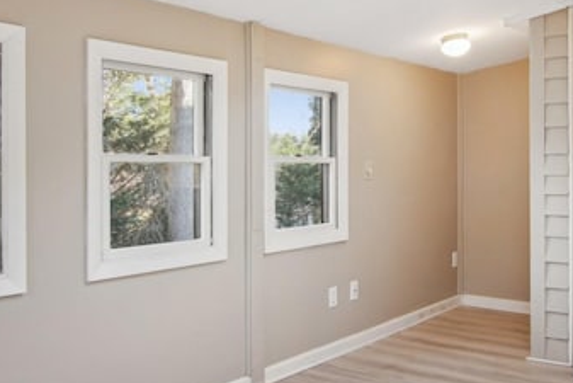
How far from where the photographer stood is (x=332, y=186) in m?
4.36

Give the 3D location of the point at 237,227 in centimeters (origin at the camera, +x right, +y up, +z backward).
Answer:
(-25, -19, -363)

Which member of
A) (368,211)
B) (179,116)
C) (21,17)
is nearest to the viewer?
(21,17)

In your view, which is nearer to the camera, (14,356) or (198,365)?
(14,356)

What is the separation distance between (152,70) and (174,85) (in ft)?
0.52

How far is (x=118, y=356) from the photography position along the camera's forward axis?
123 inches

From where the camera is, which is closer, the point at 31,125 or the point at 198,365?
the point at 31,125

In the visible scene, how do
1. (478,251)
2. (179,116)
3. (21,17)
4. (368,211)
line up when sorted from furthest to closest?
(478,251) → (368,211) → (179,116) → (21,17)

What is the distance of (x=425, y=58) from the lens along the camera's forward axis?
190 inches

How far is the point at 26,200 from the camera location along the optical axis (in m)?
2.78

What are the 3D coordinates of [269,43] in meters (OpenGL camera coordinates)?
(-0.10, 0.86, -3.79)

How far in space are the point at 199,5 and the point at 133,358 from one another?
1.70 m

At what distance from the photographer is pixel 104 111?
3.10 meters

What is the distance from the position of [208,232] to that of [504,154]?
288 cm

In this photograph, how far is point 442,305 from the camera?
5424mm

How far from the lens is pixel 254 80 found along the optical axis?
363cm

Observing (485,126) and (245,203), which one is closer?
(245,203)

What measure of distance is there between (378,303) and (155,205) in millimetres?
2016

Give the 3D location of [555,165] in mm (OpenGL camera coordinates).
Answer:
(1661, 150, -3860)

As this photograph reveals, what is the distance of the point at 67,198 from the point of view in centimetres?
292

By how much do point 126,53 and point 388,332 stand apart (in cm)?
279

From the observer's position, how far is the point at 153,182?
3344mm

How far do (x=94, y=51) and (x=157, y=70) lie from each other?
39cm
